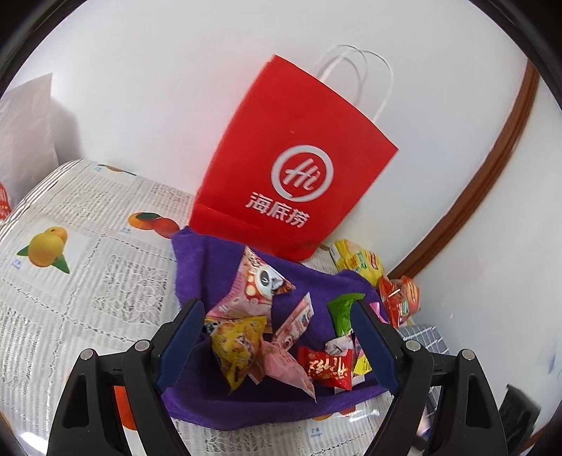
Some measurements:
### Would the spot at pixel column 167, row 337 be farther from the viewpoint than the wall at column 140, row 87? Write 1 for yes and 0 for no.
0

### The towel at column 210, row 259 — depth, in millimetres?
260 mm

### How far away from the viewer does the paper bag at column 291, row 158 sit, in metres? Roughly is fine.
0.26 m

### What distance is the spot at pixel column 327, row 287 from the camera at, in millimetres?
363 mm

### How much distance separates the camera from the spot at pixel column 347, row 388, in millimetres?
200 mm

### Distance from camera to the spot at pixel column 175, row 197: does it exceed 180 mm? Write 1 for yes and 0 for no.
1

